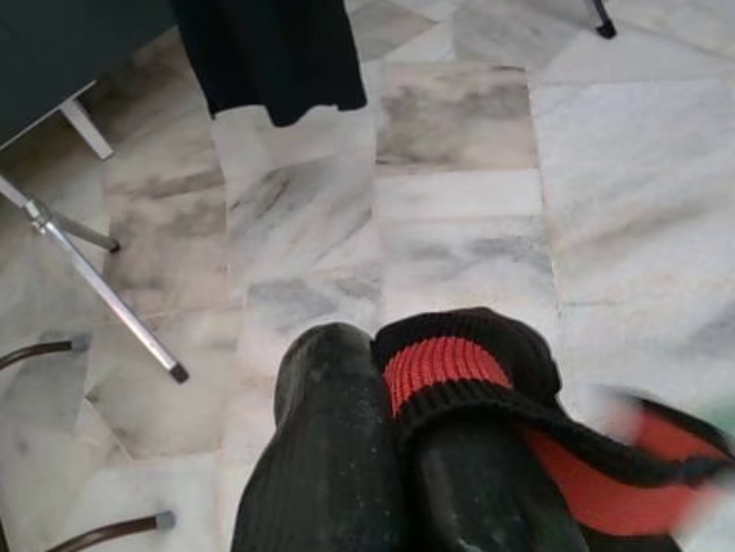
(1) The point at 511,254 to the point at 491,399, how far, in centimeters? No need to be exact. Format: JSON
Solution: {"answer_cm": 100}
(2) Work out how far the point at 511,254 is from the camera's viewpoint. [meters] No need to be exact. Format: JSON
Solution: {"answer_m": 1.04}
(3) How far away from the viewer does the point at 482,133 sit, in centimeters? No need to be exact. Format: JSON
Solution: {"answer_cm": 123}
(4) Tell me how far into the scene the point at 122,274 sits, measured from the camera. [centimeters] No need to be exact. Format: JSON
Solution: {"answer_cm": 133}
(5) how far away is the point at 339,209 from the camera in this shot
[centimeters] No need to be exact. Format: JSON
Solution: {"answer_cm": 123}
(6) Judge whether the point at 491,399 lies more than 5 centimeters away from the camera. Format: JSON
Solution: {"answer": true}
